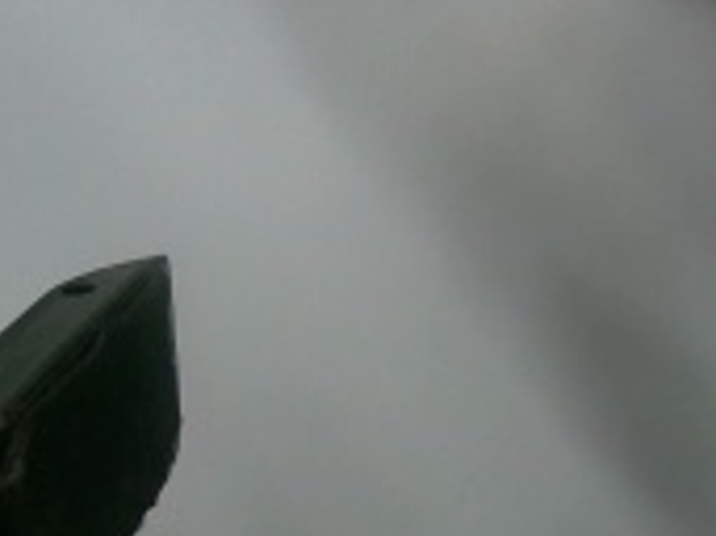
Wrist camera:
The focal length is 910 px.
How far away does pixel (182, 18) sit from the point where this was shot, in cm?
18.5 centimetres.

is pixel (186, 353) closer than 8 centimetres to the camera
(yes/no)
No.

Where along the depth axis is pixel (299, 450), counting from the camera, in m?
0.191 metres.

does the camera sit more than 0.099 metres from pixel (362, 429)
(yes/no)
Yes.

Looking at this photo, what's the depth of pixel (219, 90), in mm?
186 millimetres.

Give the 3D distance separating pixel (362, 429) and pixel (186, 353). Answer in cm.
4.0 centimetres.

